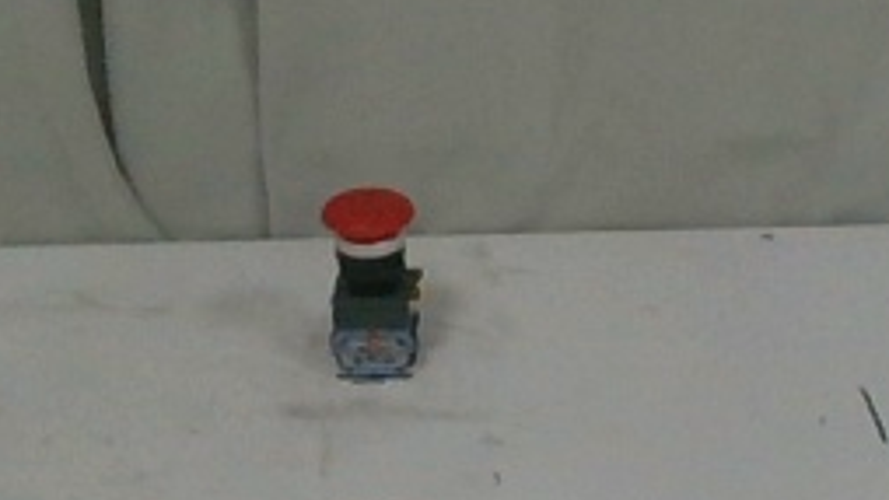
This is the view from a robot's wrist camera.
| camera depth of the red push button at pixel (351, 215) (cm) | 56.7 |
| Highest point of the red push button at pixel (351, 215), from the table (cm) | 7.7 |
